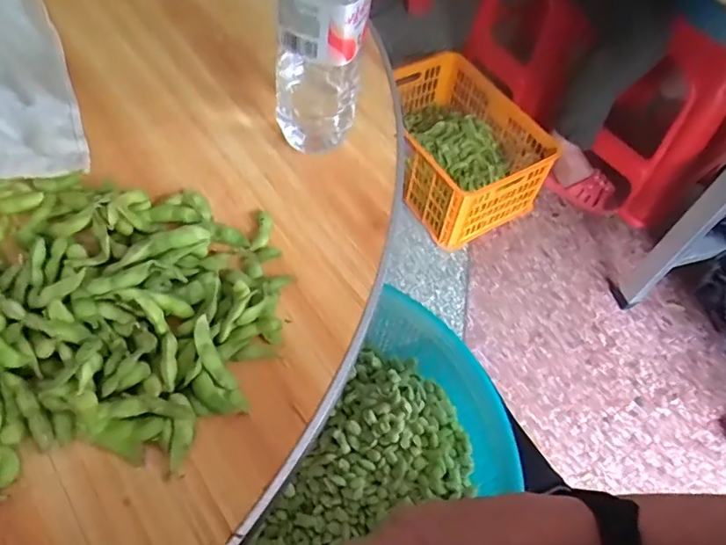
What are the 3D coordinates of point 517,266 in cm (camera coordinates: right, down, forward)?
(38.9, -1.4, 137.8)

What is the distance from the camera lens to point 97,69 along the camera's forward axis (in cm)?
52.2

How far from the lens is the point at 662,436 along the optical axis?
117.4 centimetres

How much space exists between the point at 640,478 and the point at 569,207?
72.5 cm

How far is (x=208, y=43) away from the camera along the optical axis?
563mm

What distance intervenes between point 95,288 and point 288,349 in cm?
13.2

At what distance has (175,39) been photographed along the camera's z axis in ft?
1.833

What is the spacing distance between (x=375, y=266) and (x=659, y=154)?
1.246m

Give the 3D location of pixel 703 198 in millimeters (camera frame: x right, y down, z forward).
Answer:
(696, -152, 1119)

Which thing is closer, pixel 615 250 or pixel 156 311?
pixel 156 311

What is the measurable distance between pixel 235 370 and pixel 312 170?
0.192m

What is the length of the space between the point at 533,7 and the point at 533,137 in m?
0.389

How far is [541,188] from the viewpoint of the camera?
1491mm

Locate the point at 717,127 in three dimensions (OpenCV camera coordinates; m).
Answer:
(0.801, -0.327, 1.235)

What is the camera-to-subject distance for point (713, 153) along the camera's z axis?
1.360 metres

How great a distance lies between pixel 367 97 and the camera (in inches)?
20.66

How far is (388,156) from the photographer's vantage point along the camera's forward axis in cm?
48.9

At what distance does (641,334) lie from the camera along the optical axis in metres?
1.323

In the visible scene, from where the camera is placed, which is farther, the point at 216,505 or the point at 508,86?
the point at 508,86

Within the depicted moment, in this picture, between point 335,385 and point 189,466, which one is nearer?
point 189,466

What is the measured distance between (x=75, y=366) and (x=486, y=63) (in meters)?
1.656

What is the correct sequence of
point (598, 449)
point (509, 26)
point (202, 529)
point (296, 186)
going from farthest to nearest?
point (509, 26) > point (598, 449) > point (296, 186) > point (202, 529)

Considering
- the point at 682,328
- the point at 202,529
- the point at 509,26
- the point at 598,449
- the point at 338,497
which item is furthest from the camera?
the point at 509,26
